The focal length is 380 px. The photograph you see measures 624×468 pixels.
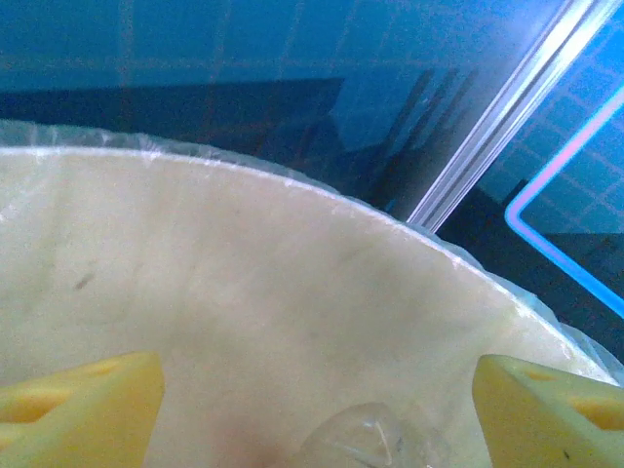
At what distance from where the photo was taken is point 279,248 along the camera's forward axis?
142 millimetres

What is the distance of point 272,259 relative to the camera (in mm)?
146

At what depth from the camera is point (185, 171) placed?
117 millimetres

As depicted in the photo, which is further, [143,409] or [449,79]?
[449,79]

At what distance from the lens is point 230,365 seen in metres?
0.18

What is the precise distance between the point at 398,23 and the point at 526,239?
0.38 metres

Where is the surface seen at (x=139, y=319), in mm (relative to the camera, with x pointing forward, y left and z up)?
(152, 69, -35)

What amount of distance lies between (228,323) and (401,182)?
31.4 centimetres

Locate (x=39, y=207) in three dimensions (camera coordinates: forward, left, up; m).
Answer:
(0.106, 0.077, 0.007)

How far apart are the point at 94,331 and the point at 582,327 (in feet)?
1.80

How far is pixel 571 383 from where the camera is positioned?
7.3cm

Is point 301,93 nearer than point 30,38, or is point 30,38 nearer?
point 30,38

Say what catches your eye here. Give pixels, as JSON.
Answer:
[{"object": "clear bottle", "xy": [356, 440]}]

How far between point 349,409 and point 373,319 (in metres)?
0.05

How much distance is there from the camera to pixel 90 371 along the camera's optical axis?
0.08 metres

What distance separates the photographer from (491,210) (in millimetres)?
514

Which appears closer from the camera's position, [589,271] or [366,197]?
[366,197]

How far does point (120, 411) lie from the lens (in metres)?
0.08
